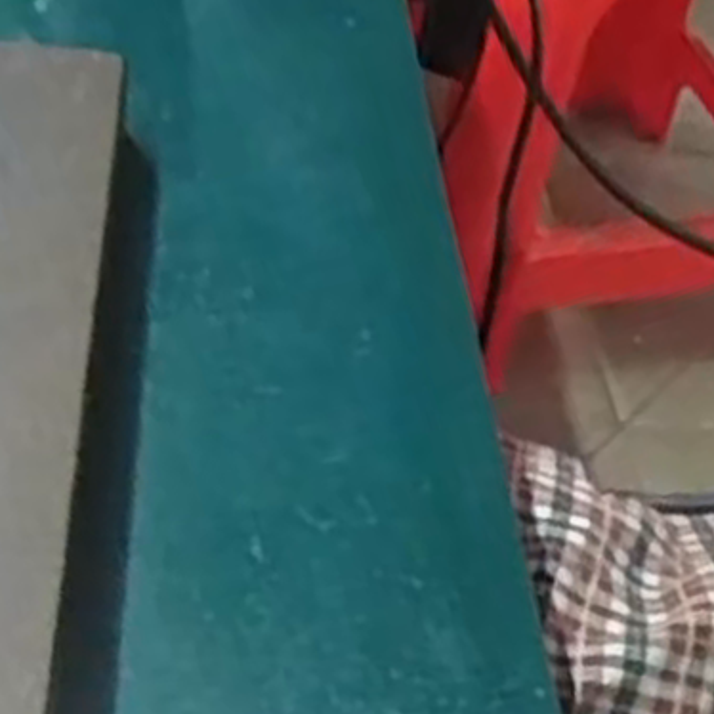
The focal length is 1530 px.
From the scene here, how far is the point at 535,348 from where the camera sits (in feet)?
4.325

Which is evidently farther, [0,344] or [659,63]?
[659,63]

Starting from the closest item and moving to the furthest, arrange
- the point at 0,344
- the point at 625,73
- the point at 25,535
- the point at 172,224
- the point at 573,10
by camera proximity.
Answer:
the point at 25,535 < the point at 0,344 < the point at 172,224 < the point at 573,10 < the point at 625,73

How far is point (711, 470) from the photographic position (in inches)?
52.03

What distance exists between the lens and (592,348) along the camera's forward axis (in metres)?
1.354

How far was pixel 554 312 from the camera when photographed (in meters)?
1.308

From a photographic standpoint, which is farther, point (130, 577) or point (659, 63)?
point (659, 63)

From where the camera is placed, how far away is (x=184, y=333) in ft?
0.947

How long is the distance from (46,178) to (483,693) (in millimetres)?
127

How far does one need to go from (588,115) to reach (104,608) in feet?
4.396

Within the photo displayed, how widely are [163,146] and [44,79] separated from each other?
0.032 meters

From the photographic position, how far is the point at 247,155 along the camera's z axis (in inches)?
13.02

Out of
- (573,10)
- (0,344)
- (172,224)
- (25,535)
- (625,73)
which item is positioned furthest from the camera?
(625,73)

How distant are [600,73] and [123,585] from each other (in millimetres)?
1288

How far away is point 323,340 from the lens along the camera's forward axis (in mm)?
291

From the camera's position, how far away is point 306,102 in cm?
34.7

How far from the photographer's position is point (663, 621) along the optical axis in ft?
1.025

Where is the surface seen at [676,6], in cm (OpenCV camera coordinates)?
(29.4, -32.0, 144.6)

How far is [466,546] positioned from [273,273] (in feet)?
0.243

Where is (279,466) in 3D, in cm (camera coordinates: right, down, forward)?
(-1.4, 1.9, 26.7)

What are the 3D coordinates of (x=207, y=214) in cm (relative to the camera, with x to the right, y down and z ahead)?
(-3.0, -2.9, 31.3)

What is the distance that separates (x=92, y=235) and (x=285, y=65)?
94mm

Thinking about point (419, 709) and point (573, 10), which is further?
point (573, 10)
